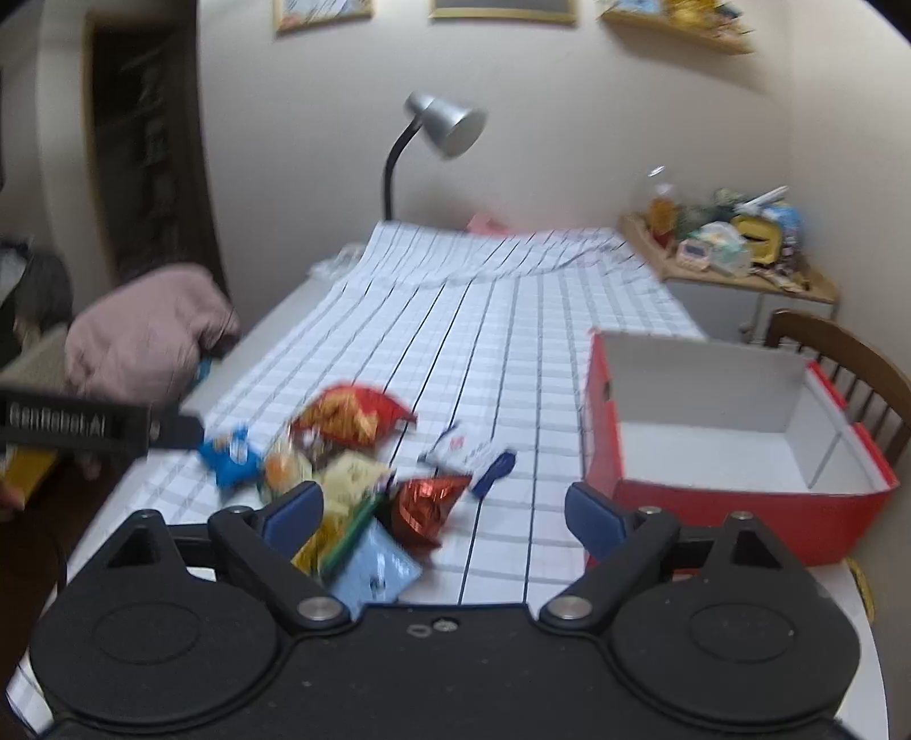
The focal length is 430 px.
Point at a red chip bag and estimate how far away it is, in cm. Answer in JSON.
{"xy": [349, 414], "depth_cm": 39.2}
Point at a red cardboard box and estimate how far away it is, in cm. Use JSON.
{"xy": [697, 430], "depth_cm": 42.9}
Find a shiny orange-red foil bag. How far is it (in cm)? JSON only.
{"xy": [422, 507], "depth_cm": 31.2}
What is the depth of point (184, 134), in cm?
196.6
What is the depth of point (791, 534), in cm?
23.1
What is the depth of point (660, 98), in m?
0.860
